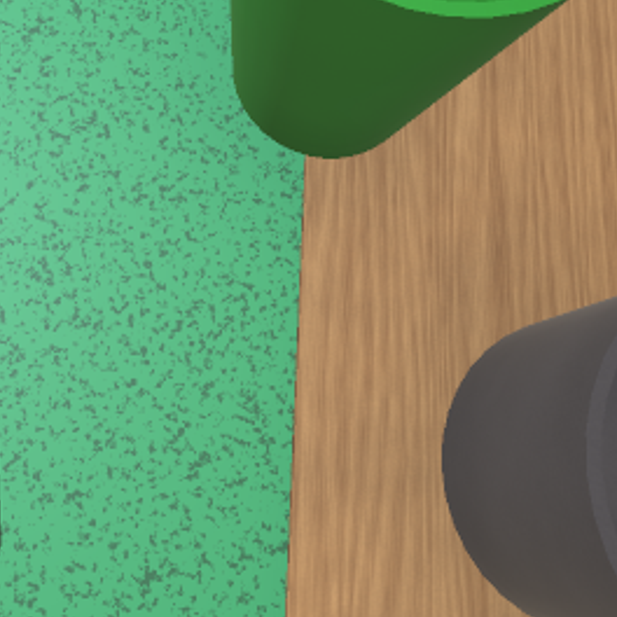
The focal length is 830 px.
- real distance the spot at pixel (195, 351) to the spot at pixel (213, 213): 4.0 cm
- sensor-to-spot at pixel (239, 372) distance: 22.8 cm
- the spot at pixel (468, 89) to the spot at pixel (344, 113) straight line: 7.4 cm
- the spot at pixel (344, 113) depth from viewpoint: 19.6 cm
